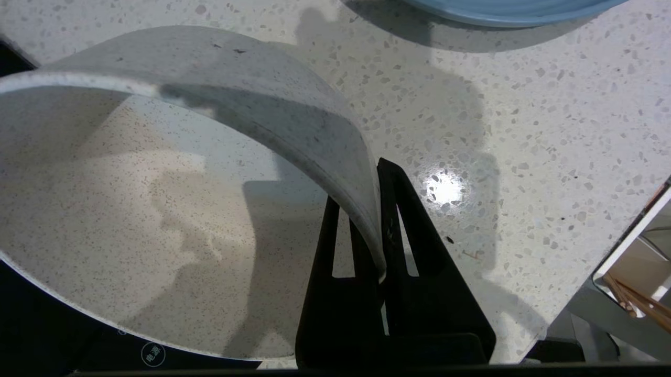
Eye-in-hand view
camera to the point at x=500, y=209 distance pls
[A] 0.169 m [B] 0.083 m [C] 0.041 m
A
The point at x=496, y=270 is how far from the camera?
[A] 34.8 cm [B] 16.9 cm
B
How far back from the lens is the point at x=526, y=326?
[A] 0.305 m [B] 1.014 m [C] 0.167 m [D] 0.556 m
C
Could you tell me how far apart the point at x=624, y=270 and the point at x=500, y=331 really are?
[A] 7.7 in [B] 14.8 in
B
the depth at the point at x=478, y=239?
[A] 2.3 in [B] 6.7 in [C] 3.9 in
B
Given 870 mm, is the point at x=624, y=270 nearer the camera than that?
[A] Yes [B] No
A
